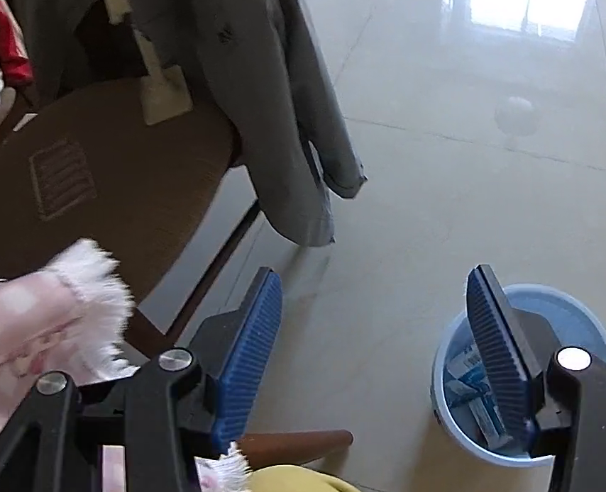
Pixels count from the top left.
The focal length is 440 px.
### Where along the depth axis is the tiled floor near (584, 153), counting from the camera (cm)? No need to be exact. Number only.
89

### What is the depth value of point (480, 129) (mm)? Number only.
974

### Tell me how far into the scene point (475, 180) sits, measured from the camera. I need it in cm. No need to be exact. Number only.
91

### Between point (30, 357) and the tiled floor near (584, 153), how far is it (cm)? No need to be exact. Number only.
111

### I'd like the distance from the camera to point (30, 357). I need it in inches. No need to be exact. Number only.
6

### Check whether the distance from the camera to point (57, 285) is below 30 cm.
Yes

